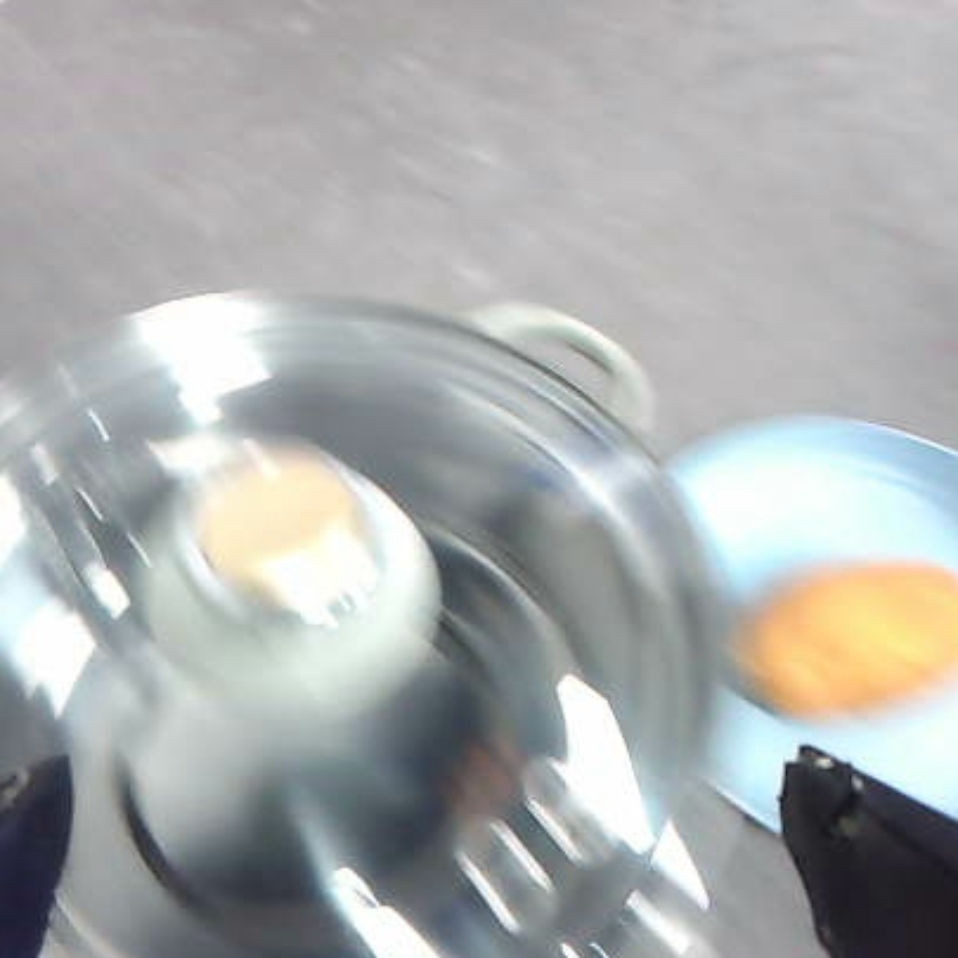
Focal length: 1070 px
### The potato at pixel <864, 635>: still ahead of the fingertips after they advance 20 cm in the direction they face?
Yes.

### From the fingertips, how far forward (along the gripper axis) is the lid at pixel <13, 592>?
About 0.194 m.

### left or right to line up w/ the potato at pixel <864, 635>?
Right.

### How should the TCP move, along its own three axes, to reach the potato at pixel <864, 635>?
Right 0.166 m, down 0.097 m and forward 0.264 m.

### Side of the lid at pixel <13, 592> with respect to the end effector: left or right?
Left.

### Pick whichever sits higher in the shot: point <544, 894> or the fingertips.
The fingertips.

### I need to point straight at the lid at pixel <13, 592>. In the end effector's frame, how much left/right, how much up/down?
Left 0.129 m and down 0.051 m.

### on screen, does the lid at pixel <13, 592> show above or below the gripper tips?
Above.

